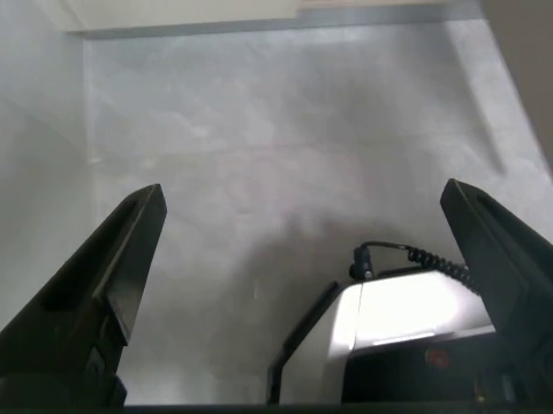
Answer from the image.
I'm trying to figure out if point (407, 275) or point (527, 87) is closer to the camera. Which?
point (407, 275)
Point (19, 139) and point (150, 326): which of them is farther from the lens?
point (150, 326)
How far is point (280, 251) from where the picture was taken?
~0.747 m
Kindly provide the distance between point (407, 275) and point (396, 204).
~0.298 m
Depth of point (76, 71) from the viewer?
~0.702 m
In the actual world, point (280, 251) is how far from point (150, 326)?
~0.284 m
